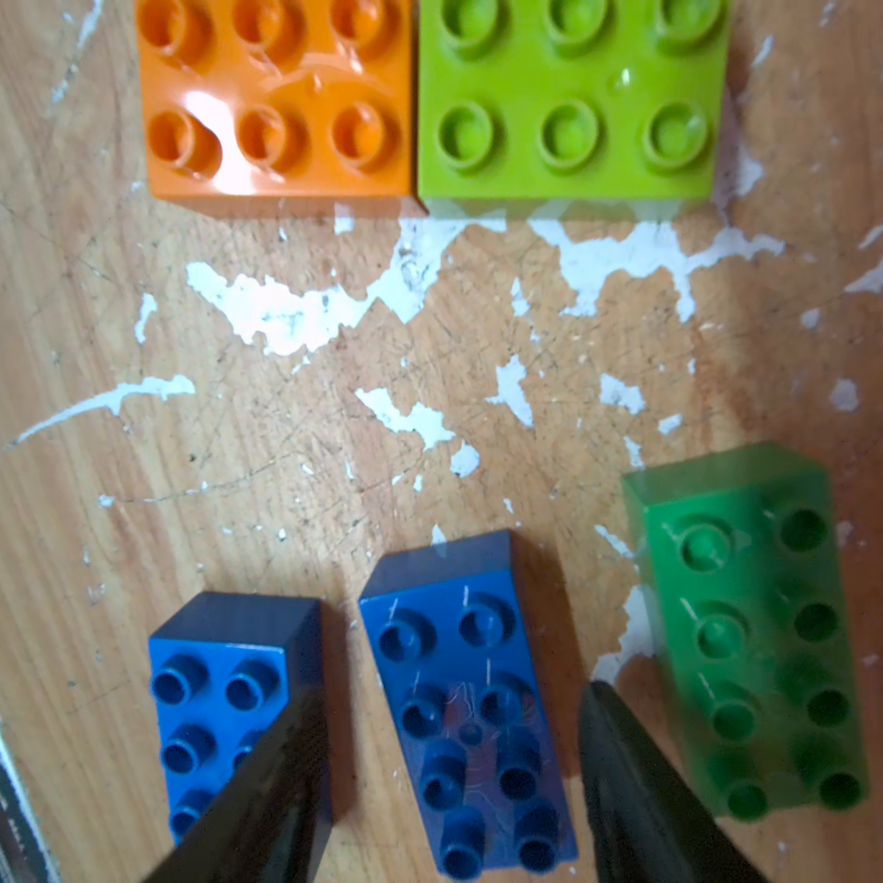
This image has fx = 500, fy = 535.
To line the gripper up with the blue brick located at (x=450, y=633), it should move 0.2 cm to the left and 1.0 cm up.
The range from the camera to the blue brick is 9.8 cm.
